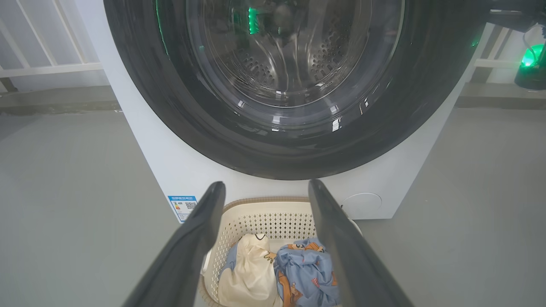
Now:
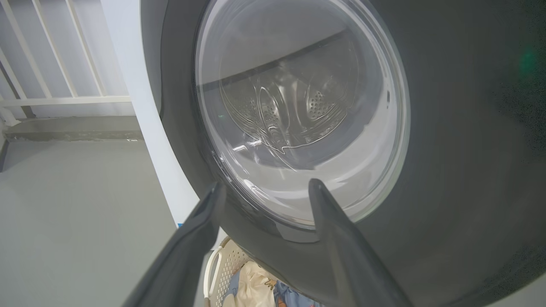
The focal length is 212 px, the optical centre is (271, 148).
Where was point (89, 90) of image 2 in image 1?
[69, 57]
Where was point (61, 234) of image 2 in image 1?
[49, 210]
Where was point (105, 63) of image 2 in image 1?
[83, 26]
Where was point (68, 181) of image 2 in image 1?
[55, 155]
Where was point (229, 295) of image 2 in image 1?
[226, 269]
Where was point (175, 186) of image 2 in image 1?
[161, 156]
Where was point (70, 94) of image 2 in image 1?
[49, 63]
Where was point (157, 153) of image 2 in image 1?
[137, 118]
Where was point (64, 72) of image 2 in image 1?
[40, 37]
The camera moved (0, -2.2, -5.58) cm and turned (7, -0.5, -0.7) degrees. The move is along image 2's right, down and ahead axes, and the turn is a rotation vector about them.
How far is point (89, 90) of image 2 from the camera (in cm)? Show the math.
Same point in image 1: (69, 57)
Lens distortion: too large to triangulate
Depth ≈ 109.3 cm
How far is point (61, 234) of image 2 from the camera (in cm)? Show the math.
Same point in image 1: (49, 210)
Lens distortion: too large to triangulate
Depth ≈ 65.4 cm
